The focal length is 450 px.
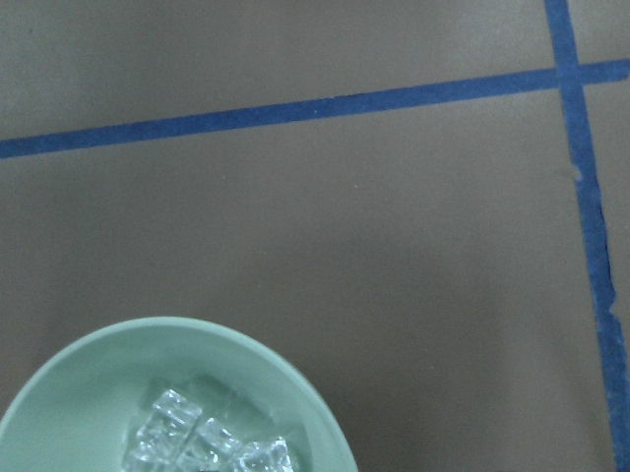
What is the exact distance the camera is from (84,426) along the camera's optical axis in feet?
0.59

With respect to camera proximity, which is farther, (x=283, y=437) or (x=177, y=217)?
(x=177, y=217)

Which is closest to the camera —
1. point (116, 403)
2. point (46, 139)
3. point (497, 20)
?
point (116, 403)

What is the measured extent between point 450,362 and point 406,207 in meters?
0.07

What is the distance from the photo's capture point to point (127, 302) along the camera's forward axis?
0.22 m

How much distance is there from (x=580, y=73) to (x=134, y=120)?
21.0cm

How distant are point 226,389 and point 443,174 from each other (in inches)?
5.25

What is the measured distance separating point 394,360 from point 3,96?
23.9 centimetres

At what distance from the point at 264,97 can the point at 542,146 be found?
129 millimetres

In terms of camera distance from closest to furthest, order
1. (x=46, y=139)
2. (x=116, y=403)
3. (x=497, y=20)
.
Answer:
(x=116, y=403) → (x=497, y=20) → (x=46, y=139)

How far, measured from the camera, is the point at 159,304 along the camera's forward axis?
0.703 ft

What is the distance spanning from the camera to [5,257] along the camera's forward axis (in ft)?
0.74

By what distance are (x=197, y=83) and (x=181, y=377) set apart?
0.14 metres

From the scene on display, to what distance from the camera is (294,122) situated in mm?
217

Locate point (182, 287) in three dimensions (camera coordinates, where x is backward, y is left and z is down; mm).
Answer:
(-214, 63, 25)

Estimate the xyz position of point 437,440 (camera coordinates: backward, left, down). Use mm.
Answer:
(-191, -51, 87)

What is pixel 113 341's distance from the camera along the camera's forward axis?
0.16 meters

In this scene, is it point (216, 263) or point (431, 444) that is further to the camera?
point (216, 263)

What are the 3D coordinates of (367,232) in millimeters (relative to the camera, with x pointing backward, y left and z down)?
(-206, -23, -1)

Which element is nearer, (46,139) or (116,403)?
(116,403)

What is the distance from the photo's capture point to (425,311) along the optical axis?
19.8 centimetres

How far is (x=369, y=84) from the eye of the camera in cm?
21.4

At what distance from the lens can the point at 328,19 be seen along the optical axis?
8.69 inches
